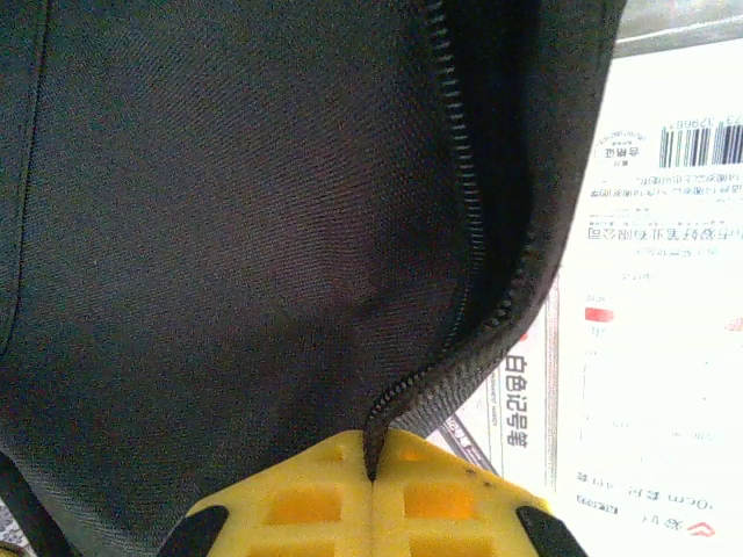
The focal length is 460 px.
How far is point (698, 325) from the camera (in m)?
0.172
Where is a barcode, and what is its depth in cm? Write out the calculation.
Location: (685, 147)
Endpoints: (700, 129), (702, 165)
Apparent size = sqrt((702 - 700)**2 + (165 - 129)**2) = 36 px
Physical size ~ 1.2 cm
Depth = focal length * physical size / apparent size = 460 * 1.2 / 36 = 15.3 cm
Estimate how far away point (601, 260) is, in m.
0.180
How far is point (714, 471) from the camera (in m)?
0.189
